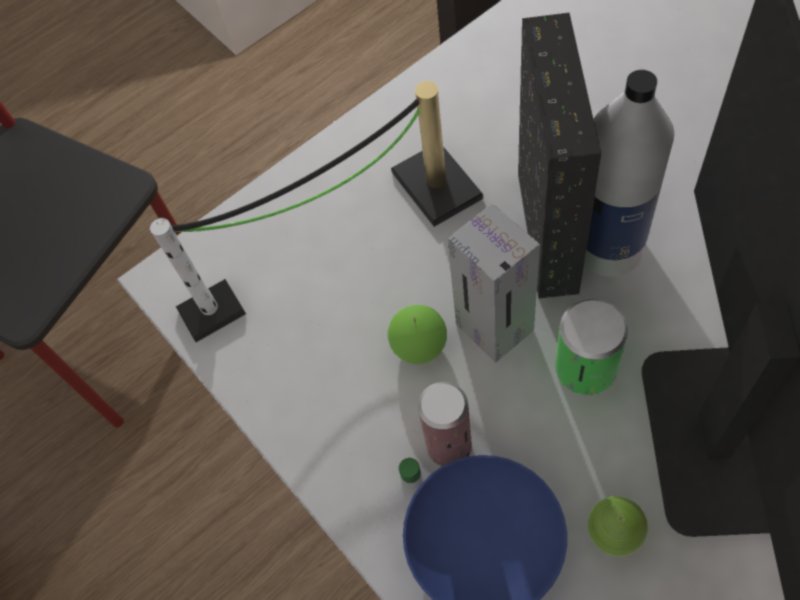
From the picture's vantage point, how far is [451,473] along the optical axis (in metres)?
1.001

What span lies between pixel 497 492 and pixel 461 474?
1.80 inches

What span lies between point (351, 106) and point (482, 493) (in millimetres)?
1653

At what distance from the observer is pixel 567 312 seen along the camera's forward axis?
3.264 feet

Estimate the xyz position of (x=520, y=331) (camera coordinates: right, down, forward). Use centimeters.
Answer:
(14.5, 3.8, 107.6)

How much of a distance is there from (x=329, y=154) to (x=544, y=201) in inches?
16.70

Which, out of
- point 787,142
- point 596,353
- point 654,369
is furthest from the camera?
point 654,369

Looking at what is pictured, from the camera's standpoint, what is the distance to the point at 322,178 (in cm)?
125.5

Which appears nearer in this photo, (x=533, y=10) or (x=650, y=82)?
(x=650, y=82)

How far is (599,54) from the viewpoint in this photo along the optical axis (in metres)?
1.313

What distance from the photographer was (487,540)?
98.8cm

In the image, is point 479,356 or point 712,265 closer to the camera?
point 712,265

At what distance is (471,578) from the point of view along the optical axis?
97.0 cm

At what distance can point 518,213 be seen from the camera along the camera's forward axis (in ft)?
3.918

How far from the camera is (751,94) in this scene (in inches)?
33.33

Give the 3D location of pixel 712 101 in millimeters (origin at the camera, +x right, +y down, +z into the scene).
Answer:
(438, -278, 1251)

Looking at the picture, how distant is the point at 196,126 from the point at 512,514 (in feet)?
5.881
